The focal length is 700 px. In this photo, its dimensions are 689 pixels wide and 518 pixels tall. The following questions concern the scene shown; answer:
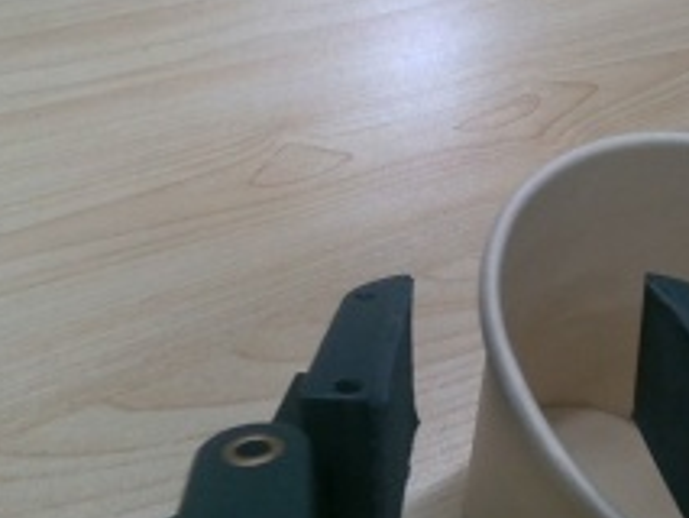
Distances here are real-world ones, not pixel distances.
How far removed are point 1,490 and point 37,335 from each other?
0.038 meters

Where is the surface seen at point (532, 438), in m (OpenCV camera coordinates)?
(0.018, 0.017, 0.065)

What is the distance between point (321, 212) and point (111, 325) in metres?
0.063

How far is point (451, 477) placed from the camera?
0.157 metres

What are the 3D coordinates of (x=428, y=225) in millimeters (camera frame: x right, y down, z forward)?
(25, -10, 205)

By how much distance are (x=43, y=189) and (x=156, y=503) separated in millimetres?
97

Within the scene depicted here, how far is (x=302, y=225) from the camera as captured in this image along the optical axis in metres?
0.202

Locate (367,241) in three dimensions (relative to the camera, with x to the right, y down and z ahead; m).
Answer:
(0.007, -0.005, 0.200)

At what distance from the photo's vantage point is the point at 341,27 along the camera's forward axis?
0.260 metres

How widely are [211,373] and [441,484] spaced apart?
2.37 inches

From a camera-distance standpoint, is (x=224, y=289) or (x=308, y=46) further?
(x=308, y=46)

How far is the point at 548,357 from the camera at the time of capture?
14.9cm

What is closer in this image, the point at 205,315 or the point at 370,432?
the point at 370,432

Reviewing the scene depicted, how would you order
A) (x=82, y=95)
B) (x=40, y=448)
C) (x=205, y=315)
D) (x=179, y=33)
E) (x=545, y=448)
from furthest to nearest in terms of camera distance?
(x=179, y=33)
(x=82, y=95)
(x=205, y=315)
(x=40, y=448)
(x=545, y=448)

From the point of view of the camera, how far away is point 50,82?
0.764 feet

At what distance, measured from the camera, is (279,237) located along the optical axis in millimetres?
199

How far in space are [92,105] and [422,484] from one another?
0.151 metres

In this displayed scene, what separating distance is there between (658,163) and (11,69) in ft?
0.680

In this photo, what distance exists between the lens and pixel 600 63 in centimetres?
25.9

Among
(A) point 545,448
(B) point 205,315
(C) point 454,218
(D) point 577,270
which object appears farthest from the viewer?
(C) point 454,218

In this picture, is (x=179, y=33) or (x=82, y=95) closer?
(x=82, y=95)

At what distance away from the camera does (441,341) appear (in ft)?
0.592

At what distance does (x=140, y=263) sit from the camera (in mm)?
192
